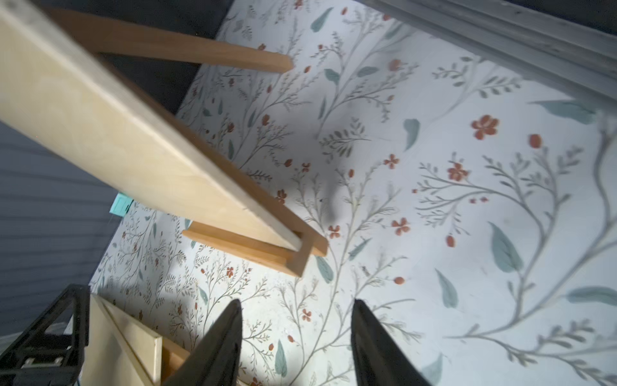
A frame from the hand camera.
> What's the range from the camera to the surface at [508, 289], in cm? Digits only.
14.5
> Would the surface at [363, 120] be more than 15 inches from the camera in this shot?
No.
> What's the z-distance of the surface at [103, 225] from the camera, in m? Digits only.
0.560
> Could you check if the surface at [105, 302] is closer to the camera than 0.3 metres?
No.
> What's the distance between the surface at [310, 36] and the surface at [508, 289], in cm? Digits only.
30.2
